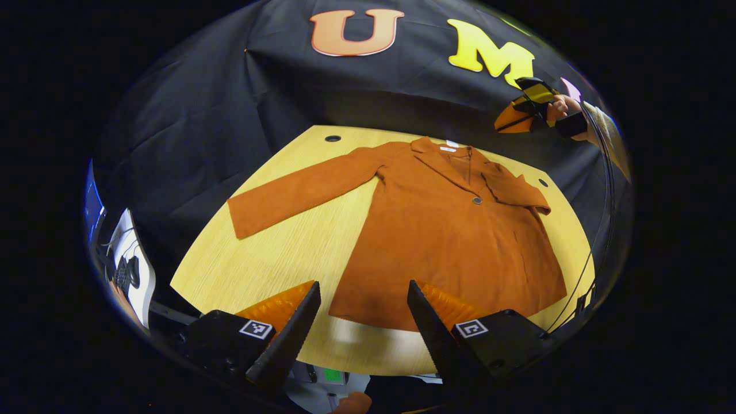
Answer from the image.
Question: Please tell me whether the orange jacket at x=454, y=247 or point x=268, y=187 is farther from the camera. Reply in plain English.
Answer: That would be point x=268, y=187.

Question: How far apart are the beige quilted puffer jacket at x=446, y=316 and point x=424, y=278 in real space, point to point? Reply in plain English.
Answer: I don't see the beige quilted puffer jacket anywhere in the frame.

